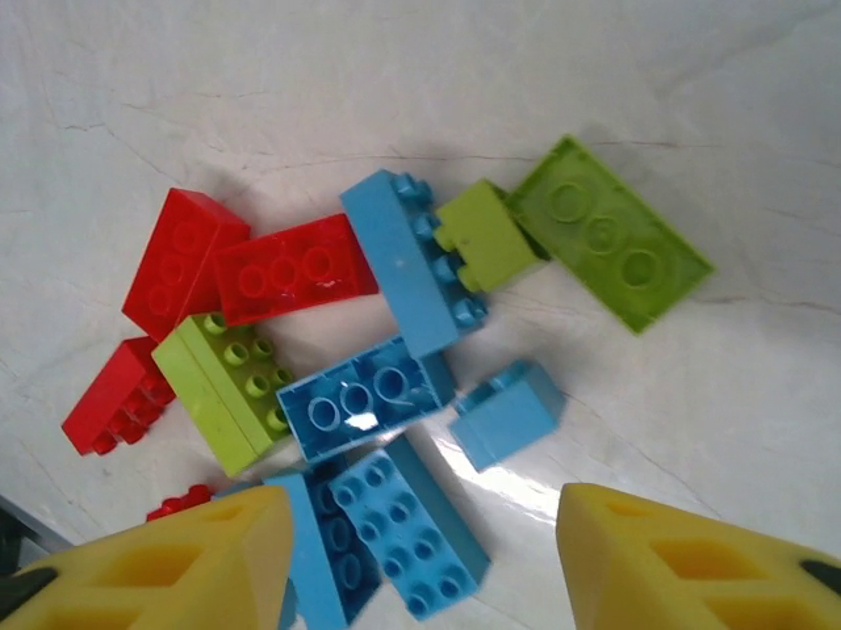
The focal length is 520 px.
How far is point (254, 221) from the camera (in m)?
0.232
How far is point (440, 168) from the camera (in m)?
0.198
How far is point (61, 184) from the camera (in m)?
0.276
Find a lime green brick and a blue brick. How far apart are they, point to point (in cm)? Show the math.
Lime green brick: pixel (576, 209), depth ≈ 17.1 cm
Blue brick: pixel (386, 206), depth ≈ 17.4 cm
Difference in the image plane ≈ 6.3 cm
Depth difference = 17.4 - 17.1 = 0.3 cm
Distance = √(difference in the image plane² + depth difference²) = √(6.3² + 0.3²) = 6.3 cm
